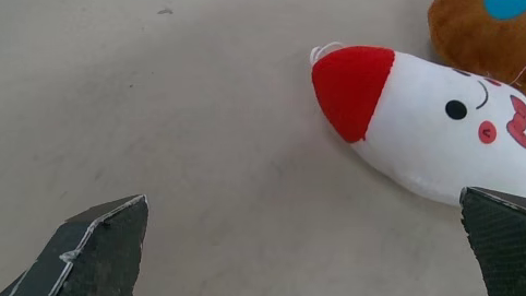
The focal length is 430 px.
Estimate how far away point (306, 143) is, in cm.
21.0
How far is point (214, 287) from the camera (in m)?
0.165
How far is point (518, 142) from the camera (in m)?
0.178
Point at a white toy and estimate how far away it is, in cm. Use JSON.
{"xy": [432, 128], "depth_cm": 17.7}
